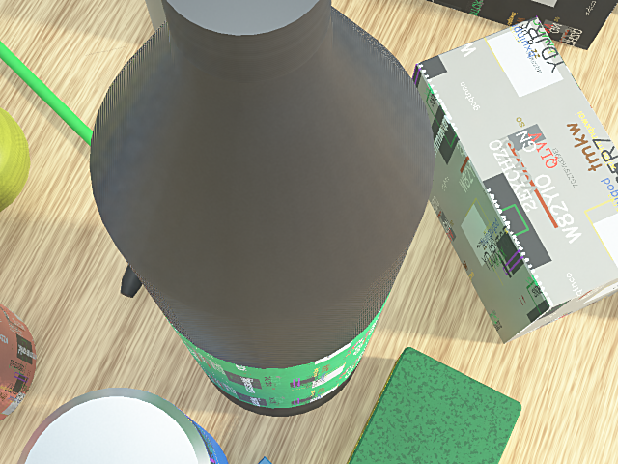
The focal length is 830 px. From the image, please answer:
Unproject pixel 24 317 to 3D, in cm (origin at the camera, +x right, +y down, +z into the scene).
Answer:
(-14.9, 4.5, 43.3)

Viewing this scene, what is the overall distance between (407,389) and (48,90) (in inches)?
10.19

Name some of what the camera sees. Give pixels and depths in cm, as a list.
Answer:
- box [521, 177]: 37.1 cm

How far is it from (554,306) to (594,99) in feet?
0.570

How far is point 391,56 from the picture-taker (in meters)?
0.211

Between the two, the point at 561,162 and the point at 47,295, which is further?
the point at 47,295

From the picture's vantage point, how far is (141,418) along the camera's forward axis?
1.016 ft

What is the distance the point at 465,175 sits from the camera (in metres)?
0.385

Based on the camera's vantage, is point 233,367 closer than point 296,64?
No

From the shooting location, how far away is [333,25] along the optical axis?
16.3 centimetres

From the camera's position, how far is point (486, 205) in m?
0.375

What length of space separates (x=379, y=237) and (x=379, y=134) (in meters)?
0.026

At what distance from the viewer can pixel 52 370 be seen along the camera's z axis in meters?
0.424

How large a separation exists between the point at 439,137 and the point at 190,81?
0.259 m

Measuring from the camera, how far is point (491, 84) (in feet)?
1.264

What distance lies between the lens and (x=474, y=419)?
383 mm

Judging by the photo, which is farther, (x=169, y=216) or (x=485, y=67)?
(x=485, y=67)

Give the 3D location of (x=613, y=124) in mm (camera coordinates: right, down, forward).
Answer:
(174, -61, 472)
